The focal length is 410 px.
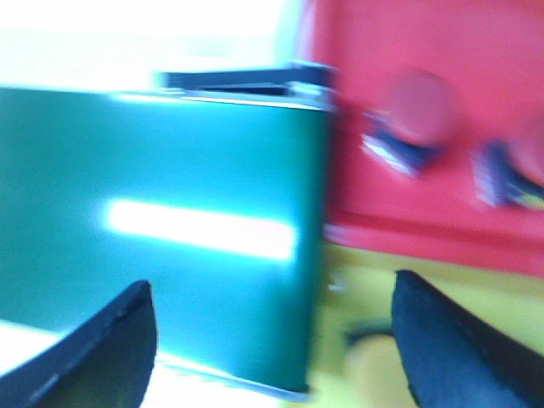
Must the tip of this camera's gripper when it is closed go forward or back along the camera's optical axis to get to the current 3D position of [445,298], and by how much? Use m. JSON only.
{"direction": "back", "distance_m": 0.020}

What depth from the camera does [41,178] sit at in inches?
9.90

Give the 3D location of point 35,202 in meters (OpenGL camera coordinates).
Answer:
(-0.143, -0.004, -0.251)

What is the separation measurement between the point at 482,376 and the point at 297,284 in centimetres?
15.0

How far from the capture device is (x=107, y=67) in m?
0.333

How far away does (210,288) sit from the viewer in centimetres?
22.7

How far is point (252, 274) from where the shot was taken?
22.4 centimetres

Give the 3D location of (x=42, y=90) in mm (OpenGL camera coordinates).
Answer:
(-141, 64, -256)

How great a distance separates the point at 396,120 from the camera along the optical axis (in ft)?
0.707

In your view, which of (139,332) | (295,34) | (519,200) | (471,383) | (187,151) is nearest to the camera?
(471,383)

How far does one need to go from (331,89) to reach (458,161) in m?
0.111

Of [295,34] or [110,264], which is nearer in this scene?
[110,264]

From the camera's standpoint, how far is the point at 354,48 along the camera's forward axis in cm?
30.2

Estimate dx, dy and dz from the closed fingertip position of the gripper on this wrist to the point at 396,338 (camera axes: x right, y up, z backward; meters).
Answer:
(0.033, -0.007, 0.003)

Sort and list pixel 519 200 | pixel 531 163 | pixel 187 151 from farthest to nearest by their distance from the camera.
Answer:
1. pixel 519 200
2. pixel 187 151
3. pixel 531 163

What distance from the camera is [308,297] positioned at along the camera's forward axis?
218 mm

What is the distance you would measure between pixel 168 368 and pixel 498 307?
205 millimetres

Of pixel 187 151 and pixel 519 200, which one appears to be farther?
pixel 519 200

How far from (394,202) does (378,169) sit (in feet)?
0.083

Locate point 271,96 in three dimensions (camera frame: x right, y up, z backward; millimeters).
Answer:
(-2, 56, -235)

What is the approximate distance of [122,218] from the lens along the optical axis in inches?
9.43

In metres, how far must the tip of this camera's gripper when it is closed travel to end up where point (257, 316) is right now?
0.109

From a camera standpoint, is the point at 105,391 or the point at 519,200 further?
the point at 519,200

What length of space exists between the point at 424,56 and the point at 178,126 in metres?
0.179

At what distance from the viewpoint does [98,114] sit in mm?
248

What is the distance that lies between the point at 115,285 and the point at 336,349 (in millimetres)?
147

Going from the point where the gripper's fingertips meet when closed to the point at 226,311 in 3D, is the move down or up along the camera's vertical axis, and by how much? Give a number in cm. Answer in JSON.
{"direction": "down", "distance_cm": 3.1}
